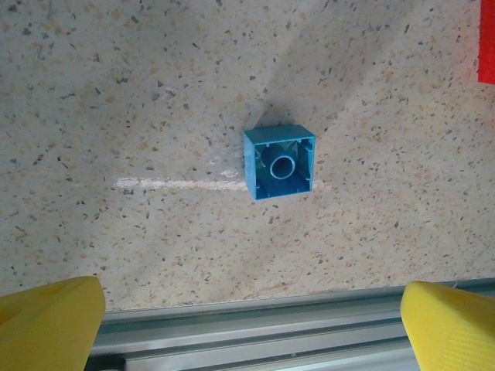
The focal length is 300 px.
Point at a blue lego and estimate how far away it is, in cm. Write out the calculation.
Location: (279, 152)
Edges: (278, 126), (282, 195)
Size in pixels = √((282 − 278)² + (195 − 126)²) = 69 px
Actual size ≈ 3.6 cm
Distance from the camera = focal length × actual size / size in pixels = 300 × 3.6 / 69 = 15.7 cm
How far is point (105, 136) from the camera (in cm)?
14.4
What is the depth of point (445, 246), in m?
0.249
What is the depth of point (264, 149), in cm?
15.1
